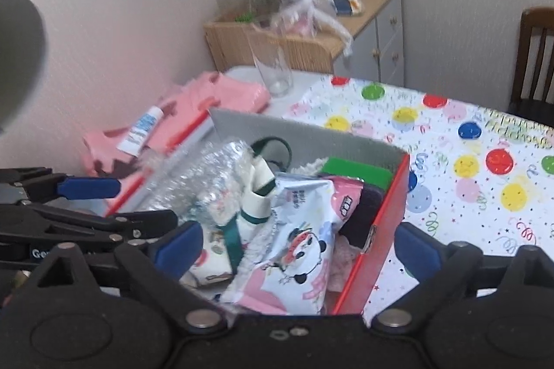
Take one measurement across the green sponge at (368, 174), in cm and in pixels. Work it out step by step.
Actual span ≈ 6.5 cm
Edges: (326, 163), (391, 181)
Span in the image = √((391 − 326)² + (181 − 163)²) = 67 px
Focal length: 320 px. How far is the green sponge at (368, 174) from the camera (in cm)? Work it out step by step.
Depth = focal length × actual span ÷ span in the image = 320 × 6.5 ÷ 67 = 31.0 cm
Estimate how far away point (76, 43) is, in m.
0.48
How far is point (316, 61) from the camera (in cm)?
63.1
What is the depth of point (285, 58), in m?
0.58
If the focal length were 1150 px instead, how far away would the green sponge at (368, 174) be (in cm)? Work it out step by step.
Depth = focal length × actual span ÷ span in the image = 1150 × 6.5 ÷ 67 = 111.6 cm
